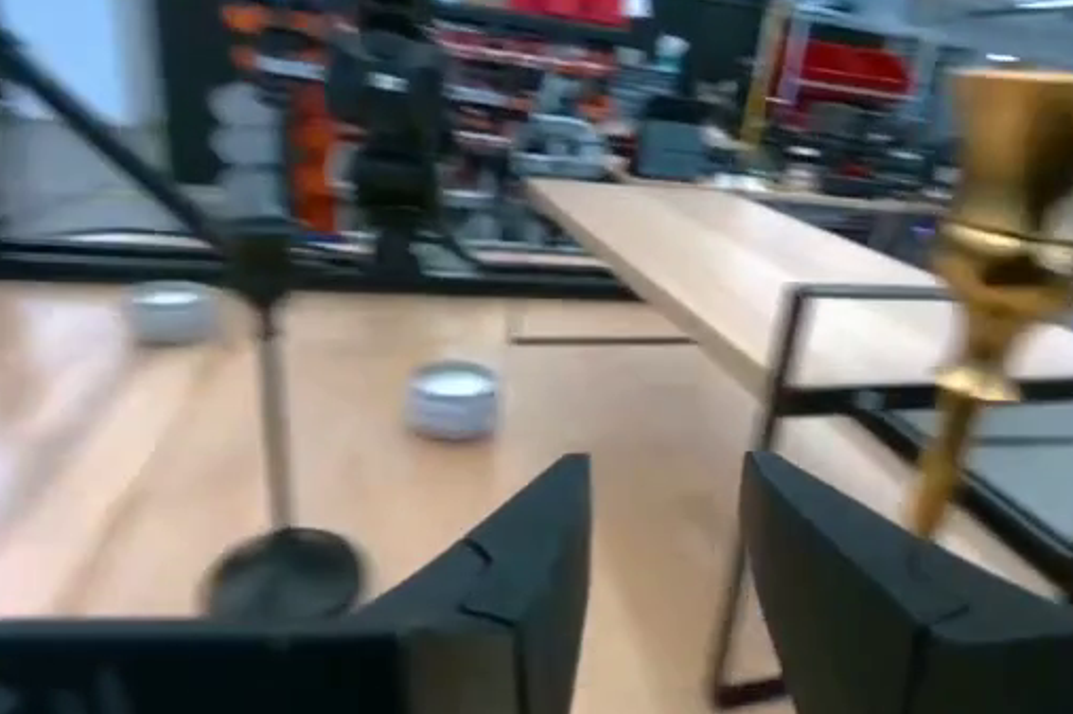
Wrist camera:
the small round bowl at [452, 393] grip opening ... 5.7cm.
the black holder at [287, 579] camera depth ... 30.5cm.
